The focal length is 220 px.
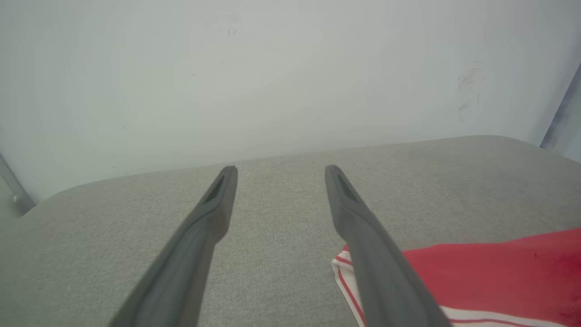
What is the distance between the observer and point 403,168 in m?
0.40

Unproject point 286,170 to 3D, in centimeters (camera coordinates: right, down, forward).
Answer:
(-0.8, 2.8, 41.7)

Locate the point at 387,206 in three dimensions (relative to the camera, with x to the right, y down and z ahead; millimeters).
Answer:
(136, 73, 309)

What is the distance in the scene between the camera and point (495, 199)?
31.5 centimetres

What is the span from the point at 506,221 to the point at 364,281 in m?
0.34

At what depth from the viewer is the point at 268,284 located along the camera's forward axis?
217 millimetres

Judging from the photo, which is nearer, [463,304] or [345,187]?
[345,187]

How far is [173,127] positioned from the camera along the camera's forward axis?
1.968ft

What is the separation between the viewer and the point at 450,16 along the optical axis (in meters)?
0.60

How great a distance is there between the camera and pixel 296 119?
0.65m

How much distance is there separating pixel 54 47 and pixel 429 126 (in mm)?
1060

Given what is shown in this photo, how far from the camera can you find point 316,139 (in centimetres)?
69.2

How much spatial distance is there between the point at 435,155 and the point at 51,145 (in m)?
0.94

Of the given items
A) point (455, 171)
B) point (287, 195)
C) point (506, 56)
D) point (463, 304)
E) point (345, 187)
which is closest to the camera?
point (345, 187)

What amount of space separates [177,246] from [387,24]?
0.70 meters

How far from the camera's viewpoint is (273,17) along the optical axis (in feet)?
1.74

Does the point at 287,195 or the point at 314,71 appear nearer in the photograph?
the point at 287,195

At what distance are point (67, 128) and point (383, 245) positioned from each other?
2.570 ft

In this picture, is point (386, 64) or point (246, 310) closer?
point (246, 310)

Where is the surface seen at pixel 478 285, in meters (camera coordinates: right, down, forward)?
(0.182, 0.127, 0.204)

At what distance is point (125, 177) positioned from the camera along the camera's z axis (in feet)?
1.43

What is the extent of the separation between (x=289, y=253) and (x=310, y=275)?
0.04 m

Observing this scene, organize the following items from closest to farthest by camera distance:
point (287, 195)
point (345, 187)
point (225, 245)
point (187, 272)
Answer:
point (187, 272) → point (345, 187) → point (225, 245) → point (287, 195)
